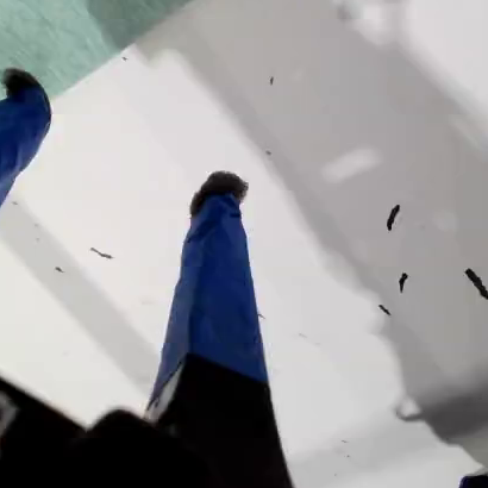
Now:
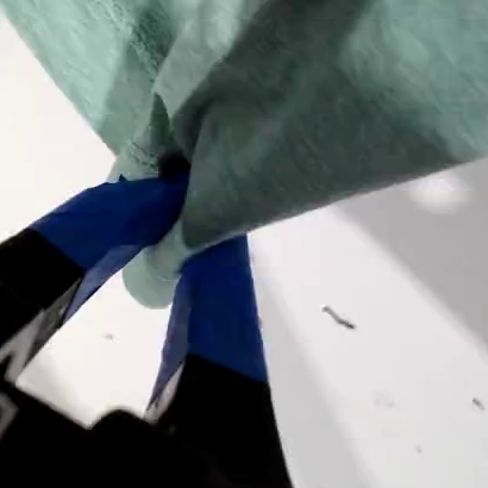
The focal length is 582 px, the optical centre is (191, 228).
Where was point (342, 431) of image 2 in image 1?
[108, 304]
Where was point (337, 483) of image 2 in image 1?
[127, 346]
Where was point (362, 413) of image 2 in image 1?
[111, 286]
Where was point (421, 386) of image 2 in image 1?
[127, 252]
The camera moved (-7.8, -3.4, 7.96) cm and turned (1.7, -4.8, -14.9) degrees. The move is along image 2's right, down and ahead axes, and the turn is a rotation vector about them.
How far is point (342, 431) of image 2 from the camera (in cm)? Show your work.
In image 1: (108, 304)
Lens distortion: small
Corrected for the turn = (108, 304) rotated by (-1.7, 4.8, 14.9) degrees = (138, 303)
Shift in x = 138 - 342 = -204 px
Pixels from centre = 138 - 191 = -53 px
Depth = (focal length * move right - pixels from centre * move ahead) / shift = (582 * (-7.8) - (-53) * 7.96) / (-204) = (-4539.6 - (-421.88)) / (-204) = -4117.72 / (-204) = 20.2 cm
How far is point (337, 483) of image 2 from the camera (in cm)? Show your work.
In image 1: (127, 346)
Lens distortion: small
Corrected for the turn = (127, 346) rotated by (-1.7, 4.8, 14.9) degrees = (145, 349)
Shift in x = 145 - 337 = -192 px
Pixels from centre = 145 - 191 = -46 px
Depth = (focal length * move right - pixels from centre * move ahead) / shift = (582 * (-7.8) - (-46) * 7.96) / (-192) = (-4539.6 - (-366.16)) / (-192) = -4173.44 / (-192) = 21.7 cm
